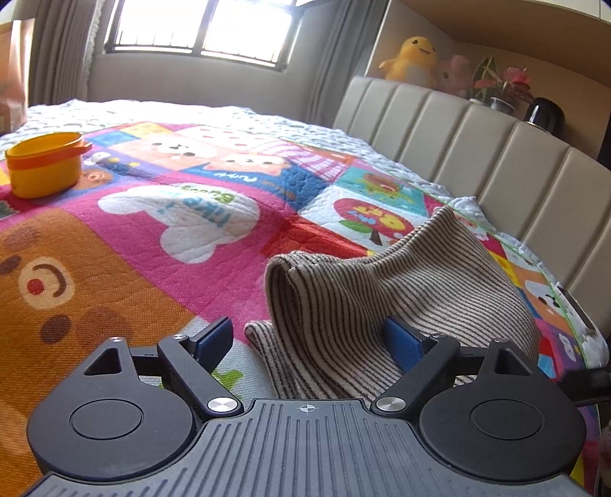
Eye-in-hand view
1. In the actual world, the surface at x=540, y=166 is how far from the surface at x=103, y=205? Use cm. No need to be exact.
89
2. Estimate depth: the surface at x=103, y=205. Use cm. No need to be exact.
21
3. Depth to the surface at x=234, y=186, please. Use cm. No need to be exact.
33
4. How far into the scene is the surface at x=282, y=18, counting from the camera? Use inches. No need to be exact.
63
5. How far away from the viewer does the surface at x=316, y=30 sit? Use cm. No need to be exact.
165
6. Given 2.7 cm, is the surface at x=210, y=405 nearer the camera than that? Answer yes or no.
no
